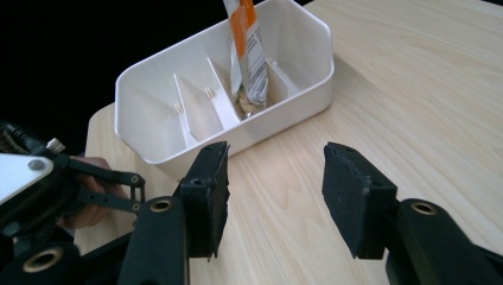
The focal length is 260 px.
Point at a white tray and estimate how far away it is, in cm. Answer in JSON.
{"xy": [174, 114], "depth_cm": 38.0}
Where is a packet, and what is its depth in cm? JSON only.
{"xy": [248, 69], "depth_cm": 26.2}
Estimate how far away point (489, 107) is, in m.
0.247
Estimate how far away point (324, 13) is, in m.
0.447
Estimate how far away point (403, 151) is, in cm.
24.5
